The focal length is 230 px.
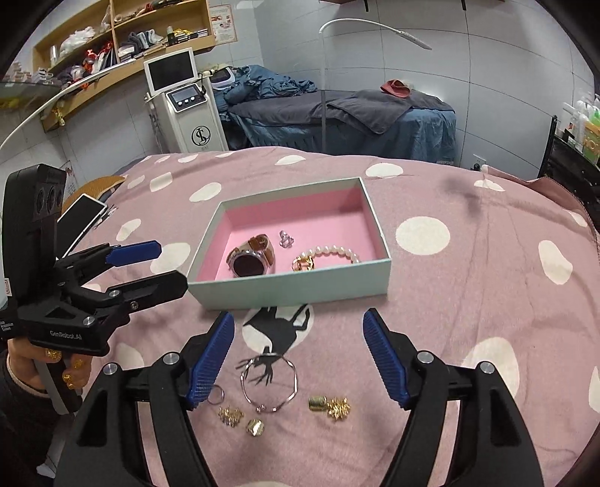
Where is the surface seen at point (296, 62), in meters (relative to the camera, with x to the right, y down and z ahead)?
(-0.029, -1.829, 1.657)

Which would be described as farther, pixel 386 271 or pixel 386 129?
pixel 386 129

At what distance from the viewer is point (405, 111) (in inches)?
25.30

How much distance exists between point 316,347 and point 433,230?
196mm

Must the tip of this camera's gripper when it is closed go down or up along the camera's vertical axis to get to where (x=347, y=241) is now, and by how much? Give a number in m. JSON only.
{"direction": "up", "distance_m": 0.050}

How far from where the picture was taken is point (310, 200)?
1.013 ft

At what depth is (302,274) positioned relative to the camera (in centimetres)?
19.0

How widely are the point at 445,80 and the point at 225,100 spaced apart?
5.379 feet

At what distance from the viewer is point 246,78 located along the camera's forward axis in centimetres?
142.0

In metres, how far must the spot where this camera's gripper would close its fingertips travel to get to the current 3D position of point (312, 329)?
0.079

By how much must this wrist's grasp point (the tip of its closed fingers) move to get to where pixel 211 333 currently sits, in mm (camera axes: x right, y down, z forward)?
(-40, 0, -37)

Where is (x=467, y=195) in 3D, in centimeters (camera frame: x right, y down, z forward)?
(25.1, -8.5, 26.9)

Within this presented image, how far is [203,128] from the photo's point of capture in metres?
1.243

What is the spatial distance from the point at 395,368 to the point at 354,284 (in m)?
0.128

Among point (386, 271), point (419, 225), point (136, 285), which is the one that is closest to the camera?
point (136, 285)

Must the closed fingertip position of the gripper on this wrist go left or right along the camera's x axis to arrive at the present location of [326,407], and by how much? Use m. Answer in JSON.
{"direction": "right", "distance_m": 0.019}

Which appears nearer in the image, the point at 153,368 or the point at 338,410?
the point at 153,368

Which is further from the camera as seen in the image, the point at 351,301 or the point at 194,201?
the point at 194,201

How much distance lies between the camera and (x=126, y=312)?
3.80 inches

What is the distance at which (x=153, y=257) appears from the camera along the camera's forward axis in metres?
0.198

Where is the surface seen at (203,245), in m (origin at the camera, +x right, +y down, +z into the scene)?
(-0.114, -0.008, 0.256)

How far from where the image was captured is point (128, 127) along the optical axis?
124.7 centimetres

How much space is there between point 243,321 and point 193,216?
0.246 meters

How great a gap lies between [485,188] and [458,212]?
0.085 metres

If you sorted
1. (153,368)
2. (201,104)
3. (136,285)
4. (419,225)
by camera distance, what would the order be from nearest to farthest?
1. (153,368)
2. (136,285)
3. (419,225)
4. (201,104)

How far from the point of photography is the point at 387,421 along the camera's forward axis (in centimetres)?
12.3

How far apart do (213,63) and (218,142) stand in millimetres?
1412
